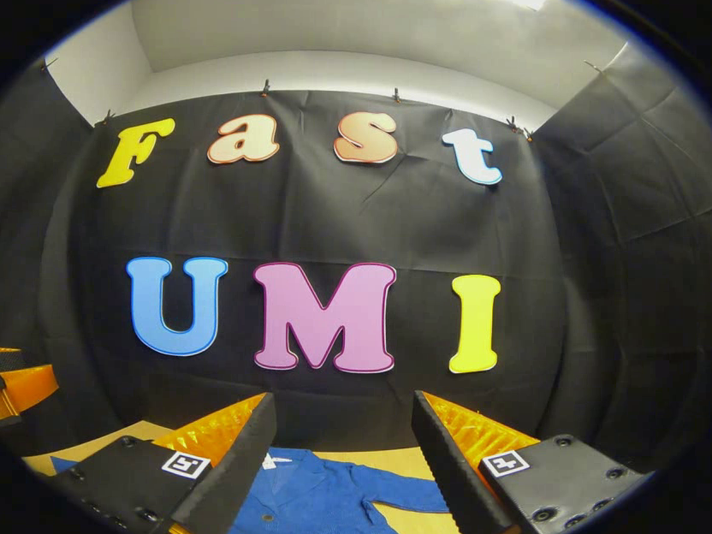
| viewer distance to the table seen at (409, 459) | 58.7 cm |
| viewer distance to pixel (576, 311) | 70.5 cm |
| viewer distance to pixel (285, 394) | 65.0 cm |
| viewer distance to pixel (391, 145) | 86.0 cm |
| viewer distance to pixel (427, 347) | 69.0 cm |
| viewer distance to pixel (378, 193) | 79.0 cm |
